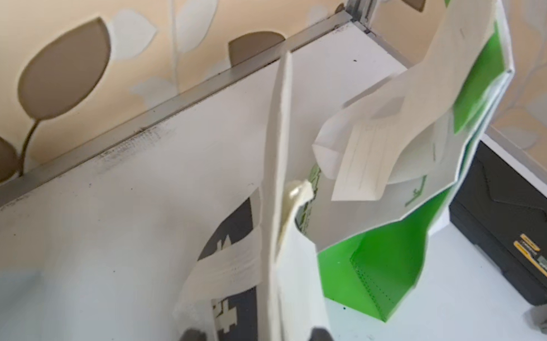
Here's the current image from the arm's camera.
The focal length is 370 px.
- 75cm — is the spot at pixel (407, 308) closer than that to the camera? (yes/no)
- Yes.
- How long would a straight line from the spot at pixel (140, 178) to the spot at pixel (229, 45) be?
- ~19.0cm.
- Give me the range from the camera to the spot at pixel (517, 252).
- ~36.2cm.
- How far is the spot at pixel (229, 45) from me, looking through this camera?
- ~45.8cm.
